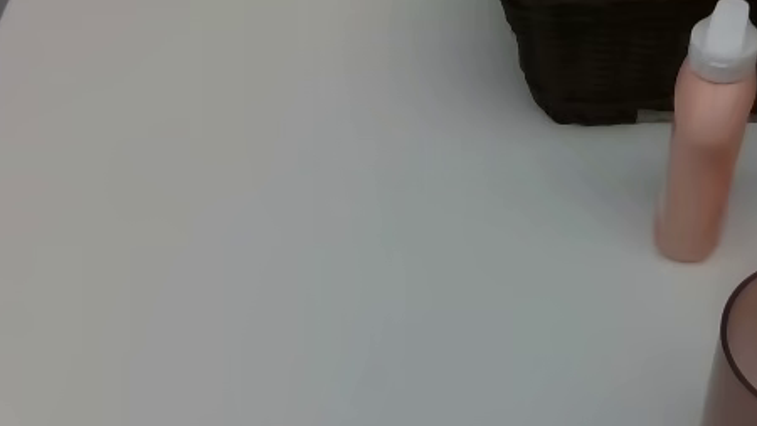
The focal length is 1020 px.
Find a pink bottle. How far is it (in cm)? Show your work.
Pixel: (709, 143)
Opposite edges: (672, 121), (743, 138)
Apparent size = sqrt((743 - 672)^2 + (138 - 121)^2) = 73 px
Real size ≈ 3.0 cm
Depth = focal length * real size / apparent size = 1020 * 3.0 / 73 = 41.9 cm
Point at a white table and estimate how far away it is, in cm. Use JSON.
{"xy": [310, 342], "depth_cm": 45.9}
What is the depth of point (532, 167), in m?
0.523
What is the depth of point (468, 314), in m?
0.469
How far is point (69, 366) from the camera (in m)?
0.451
